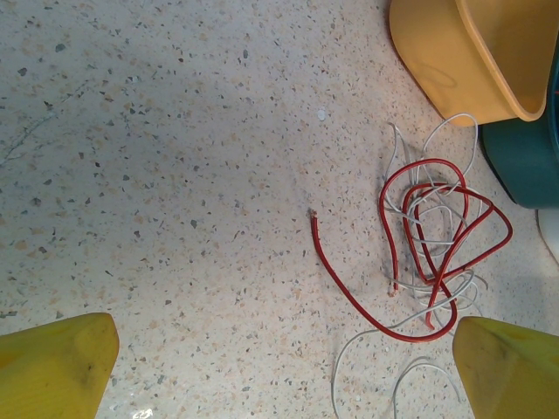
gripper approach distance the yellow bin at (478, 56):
8 inches
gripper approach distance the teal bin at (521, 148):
10 inches
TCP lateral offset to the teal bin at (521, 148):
Right: 9 inches
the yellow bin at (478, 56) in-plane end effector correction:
Right: 5 inches / up: 2 inches
